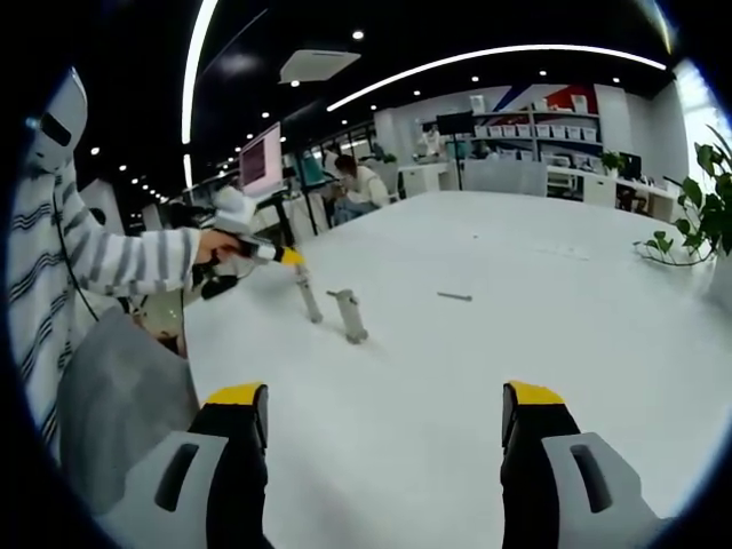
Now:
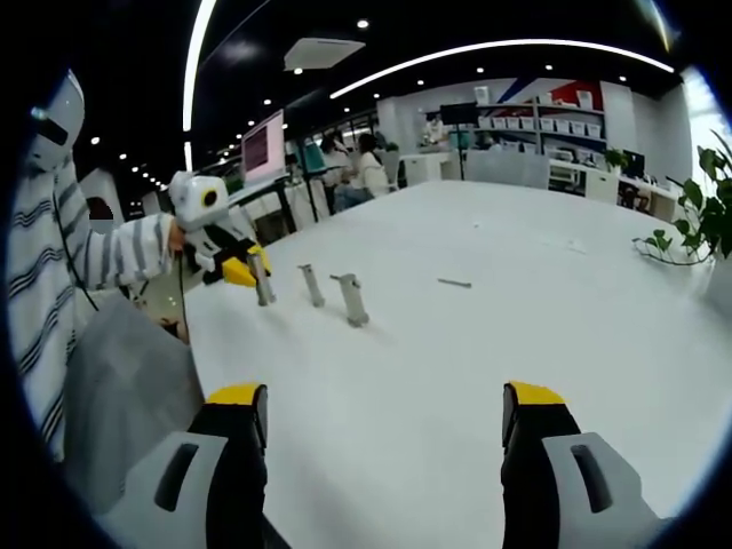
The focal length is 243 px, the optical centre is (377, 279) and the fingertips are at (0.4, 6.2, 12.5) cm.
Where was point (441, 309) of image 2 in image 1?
[440, 323]
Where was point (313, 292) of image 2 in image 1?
[311, 308]
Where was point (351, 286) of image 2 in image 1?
[349, 302]
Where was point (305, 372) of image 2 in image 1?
[304, 387]
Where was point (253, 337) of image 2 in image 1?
[251, 351]
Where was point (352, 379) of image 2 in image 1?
[351, 395]
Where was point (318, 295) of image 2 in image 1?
[316, 311]
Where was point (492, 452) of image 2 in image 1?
[490, 459]
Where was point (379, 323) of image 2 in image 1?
[377, 338]
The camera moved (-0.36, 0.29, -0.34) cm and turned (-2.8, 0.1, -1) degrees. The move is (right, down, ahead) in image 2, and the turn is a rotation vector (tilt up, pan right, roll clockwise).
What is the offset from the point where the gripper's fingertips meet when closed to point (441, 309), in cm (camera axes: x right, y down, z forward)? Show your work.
Same point in image 1: (440, 323)
Lens distortion: small
Without the rotation = (440, 323) rotated by (2.8, -0.1, 1) degrees = (438, 312)
Disparity in x = 438 - 441 = -3 px, too small to triangulate
Estimated depth ≈ 29.5 cm
Right of the camera = (x - centre x) · depth / focal length = (441 - 377) · 29.5 / 243 = 7.8 cm
Down from the camera = (y - centre y) · depth / focal length = (309 - 279) · 29.5 / 243 = 3.6 cm
From the fingertips = (right, down, depth) - fingertips = (7.8, 3.6, 29.5) - (0.4, 6.2, 12.5) = (7.4, -2.6, 17.0) cm
Between the fingers? no
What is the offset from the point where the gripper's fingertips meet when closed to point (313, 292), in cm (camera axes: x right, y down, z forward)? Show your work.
Same point in image 1: (311, 308)
Lens distortion: small
Without the rotation = (311, 308) rotated by (2.8, -0.1, 1) degrees = (310, 295)
Disparity in x = 310 - 313 = -3 px, too small to triangulate
Estimated depth ≈ 33.6 cm
Right of the camera ≈ -9.1 cm
Down from the camera ≈ 1.7 cm
From the fingertips = (right, down, depth) - fingertips = (-9.1, 1.7, 33.6) - (0.4, 6.2, 12.5) = (-9.5, -4.5, 21.1) cm
Between the fingers? no
